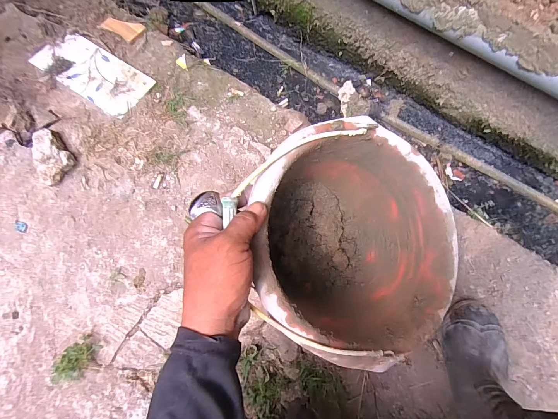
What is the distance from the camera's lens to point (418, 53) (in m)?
0.601

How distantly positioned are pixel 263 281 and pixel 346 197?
0.267 m

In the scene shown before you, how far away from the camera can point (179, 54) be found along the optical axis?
62.2 cm

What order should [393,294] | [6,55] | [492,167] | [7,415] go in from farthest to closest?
[492,167], [6,55], [7,415], [393,294]

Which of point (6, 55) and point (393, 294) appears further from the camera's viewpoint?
point (6, 55)

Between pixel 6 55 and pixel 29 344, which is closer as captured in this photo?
pixel 29 344

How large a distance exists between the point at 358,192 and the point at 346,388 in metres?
0.348

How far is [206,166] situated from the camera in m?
0.571

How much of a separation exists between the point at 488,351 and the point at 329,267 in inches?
11.20

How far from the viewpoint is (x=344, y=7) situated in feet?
1.991

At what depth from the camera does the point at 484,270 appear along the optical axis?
1.722 feet

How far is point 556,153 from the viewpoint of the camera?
2.040 feet

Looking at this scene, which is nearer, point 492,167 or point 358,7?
point 358,7

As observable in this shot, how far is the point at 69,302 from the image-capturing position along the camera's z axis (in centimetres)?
51.9

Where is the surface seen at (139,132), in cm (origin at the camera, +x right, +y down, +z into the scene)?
(-27.8, -15.3, 56.6)

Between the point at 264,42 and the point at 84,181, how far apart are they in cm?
54.6

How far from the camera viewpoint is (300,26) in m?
0.717

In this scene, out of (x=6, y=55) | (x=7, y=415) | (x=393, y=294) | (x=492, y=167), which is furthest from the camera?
(x=492, y=167)

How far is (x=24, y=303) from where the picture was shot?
1.680ft

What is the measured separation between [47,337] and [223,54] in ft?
2.423

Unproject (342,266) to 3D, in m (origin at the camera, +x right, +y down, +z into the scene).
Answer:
(0.109, 0.098, 0.491)

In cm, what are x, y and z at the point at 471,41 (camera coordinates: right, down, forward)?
(32.3, -28.2, 47.9)

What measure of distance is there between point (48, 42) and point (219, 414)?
759 mm
